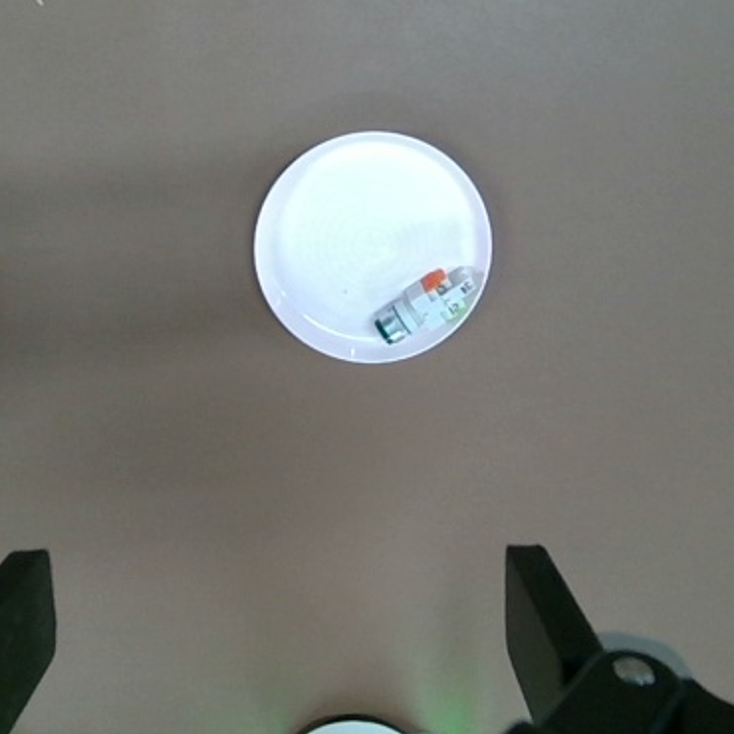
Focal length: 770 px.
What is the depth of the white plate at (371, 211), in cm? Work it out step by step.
Actual span: about 18.6 cm
Opposite edges: (254, 247), (490, 247)
Span in the image = 490 - 254 = 236 px
Depth = focal length * actual span / span in the image = 770 * 18.6 / 236 = 60.7 cm
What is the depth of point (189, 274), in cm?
62.6
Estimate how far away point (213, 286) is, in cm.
62.8
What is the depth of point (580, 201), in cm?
60.7
